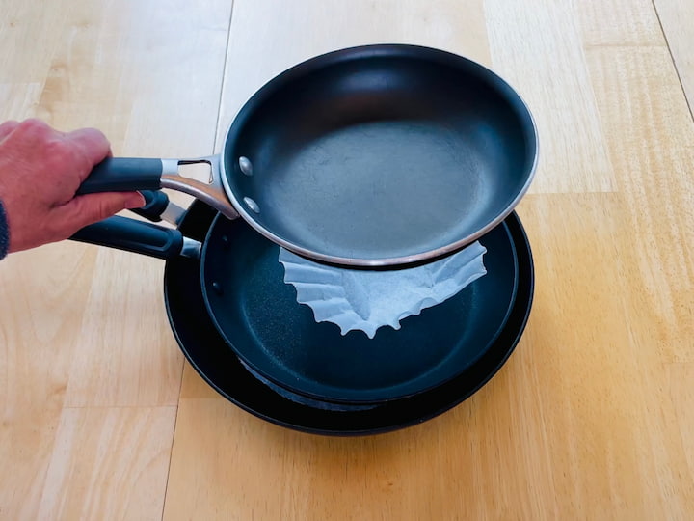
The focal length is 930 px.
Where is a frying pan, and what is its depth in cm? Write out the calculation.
Location: (365, 156)
Endpoints: (84, 183), (535, 141)
Span in the image = √((535 - 84)² + (183 - 141)²) = 453 px
Physical span ≈ 34.0 cm
Distance from the camera = focal length × physical span / span in the image = 930 × 34.0 / 453 = 69.8 cm
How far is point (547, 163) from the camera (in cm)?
81.1
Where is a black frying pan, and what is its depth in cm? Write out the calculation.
Location: (315, 412)
Endpoints: (176, 339), (500, 366)
Span in the image = √((500 - 176)² + (366 - 339)²) = 325 px
Physical span ≈ 23.3 cm
Distance from the camera = focal length × physical span / span in the image = 930 × 23.3 / 325 = 66.7 cm
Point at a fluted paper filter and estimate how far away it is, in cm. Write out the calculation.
Location: (380, 288)
Endpoints: (297, 296), (486, 271)
Span in the image = √((486 - 297)² + (296 - 271)²) = 191 px
Physical span ≈ 14.7 cm
Distance from the camera = focal length × physical span / span in the image = 930 × 14.7 / 191 = 71.6 cm
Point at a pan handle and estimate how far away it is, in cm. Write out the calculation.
Location: (158, 178)
Endpoints: (91, 173), (222, 186)
Span in the image = √((222 - 91)² + (186 - 173)²) = 132 px
Physical span ≈ 8.7 cm
Distance from the camera = focal length × physical span / span in the image = 930 × 8.7 / 132 = 61.3 cm
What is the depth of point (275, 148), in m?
0.716
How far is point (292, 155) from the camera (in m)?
0.721
